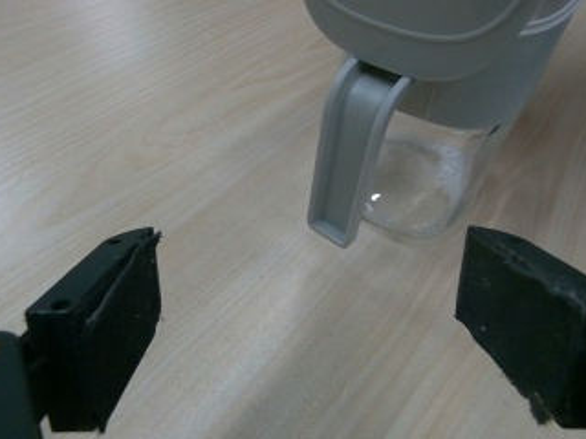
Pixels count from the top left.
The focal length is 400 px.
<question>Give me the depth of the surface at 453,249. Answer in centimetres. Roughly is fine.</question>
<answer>That's 20 cm.</answer>
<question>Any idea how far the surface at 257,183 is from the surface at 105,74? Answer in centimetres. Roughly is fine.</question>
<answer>Somewhere around 17 cm.</answer>
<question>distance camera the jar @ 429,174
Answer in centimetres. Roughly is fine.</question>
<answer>About 24 cm from the camera.</answer>
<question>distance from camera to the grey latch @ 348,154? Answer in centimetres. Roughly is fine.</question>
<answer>Estimated at 14 cm.</answer>
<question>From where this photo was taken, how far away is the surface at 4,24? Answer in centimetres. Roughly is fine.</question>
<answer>That's 35 cm.</answer>
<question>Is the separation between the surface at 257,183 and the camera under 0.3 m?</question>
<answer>yes</answer>
